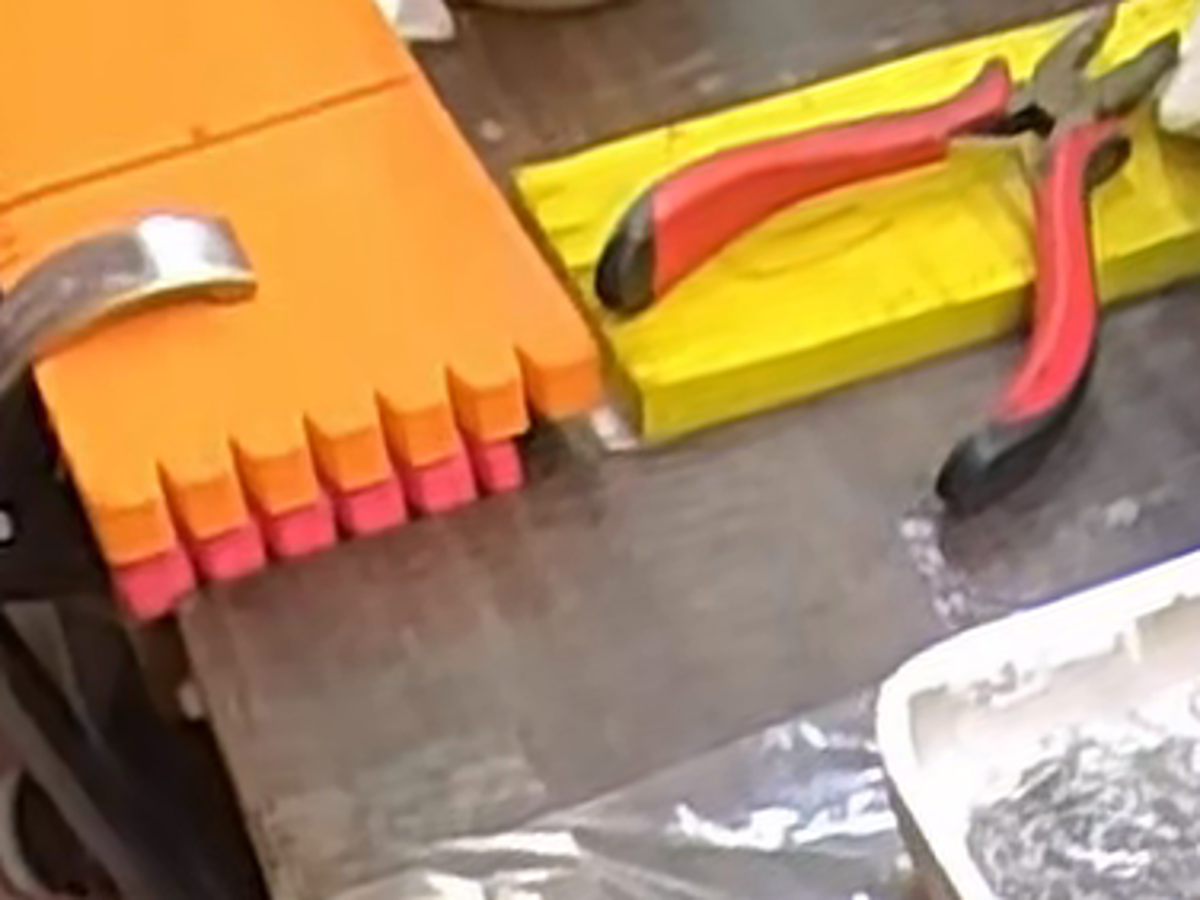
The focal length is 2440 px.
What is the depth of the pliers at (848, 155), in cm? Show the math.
Edge pixels: (1177, 63), (938, 478)
Actual size across the line of sight ≈ 8.1 cm
Apparent size = sqrt((1177 - 938)^2 + (478 - 63)^2) = 479 px
Distance from the camera = focal length * actual size / apparent size = 2440 * 8.1 / 479 = 41.3 cm
